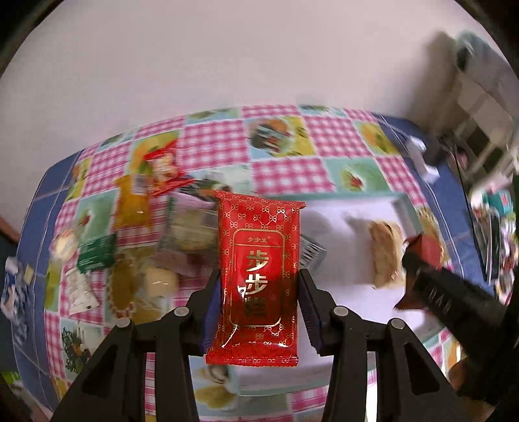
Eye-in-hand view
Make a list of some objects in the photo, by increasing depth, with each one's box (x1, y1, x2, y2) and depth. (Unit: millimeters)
1. red candy wrapper: [206, 191, 305, 366]; 119 mm
2. clear plastic snack packet: [153, 192, 218, 277]; 205 mm
3. green snack packet: [77, 234, 116, 273]; 212 mm
4. orange snack packet: [114, 174, 151, 229]; 235 mm
5. white plastic tray: [228, 194, 441, 395]; 265 mm
6. white plastic device: [405, 136, 439, 184]; 332 mm

